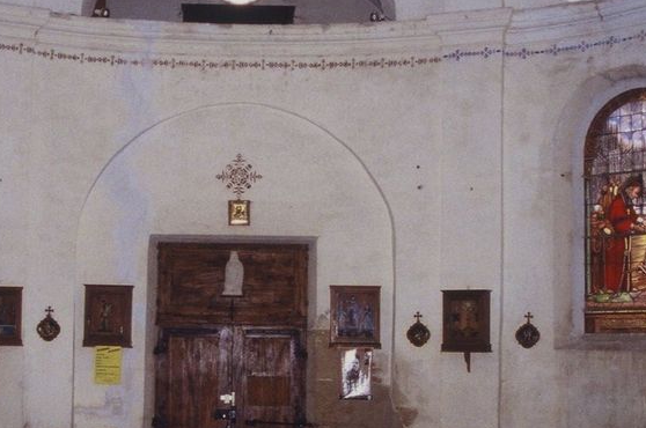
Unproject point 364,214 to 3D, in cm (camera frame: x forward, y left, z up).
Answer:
(1387, -50, -1)

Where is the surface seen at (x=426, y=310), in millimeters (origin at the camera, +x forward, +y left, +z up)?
(13401, -1232, -1159)

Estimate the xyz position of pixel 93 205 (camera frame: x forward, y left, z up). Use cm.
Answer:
(1357, 284, 11)

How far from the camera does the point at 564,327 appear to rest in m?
13.2

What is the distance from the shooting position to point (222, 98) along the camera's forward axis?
13965mm

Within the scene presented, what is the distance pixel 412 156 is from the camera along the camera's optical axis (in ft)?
45.2

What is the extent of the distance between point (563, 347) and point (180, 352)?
456 cm

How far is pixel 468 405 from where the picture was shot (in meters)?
13.1

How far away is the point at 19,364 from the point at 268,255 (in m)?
3.35

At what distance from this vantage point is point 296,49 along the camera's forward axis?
14.0 metres

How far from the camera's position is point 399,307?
13.5 meters

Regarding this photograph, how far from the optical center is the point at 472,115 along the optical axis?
13613mm

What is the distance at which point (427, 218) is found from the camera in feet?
44.6

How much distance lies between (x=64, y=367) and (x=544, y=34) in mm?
6960

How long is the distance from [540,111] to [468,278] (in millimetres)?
2151

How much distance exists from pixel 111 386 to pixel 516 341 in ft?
15.9

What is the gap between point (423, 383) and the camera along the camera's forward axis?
43.7 ft

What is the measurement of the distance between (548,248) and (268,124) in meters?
3.73
